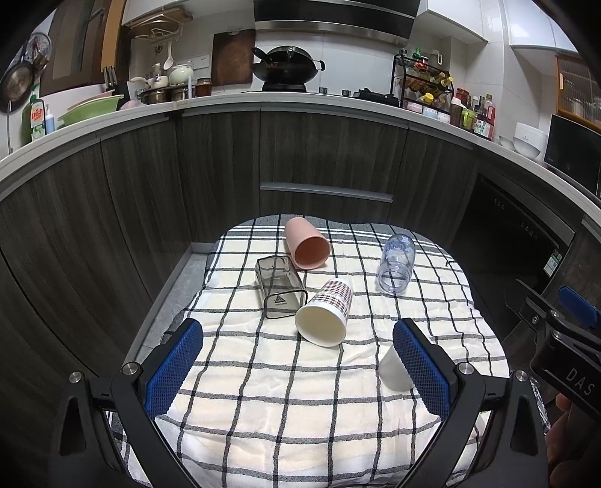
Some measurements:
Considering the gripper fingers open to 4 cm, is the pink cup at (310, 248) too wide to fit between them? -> Yes.
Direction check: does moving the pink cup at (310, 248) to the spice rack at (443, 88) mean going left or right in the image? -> Right.
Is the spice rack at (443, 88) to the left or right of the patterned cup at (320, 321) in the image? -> Right.
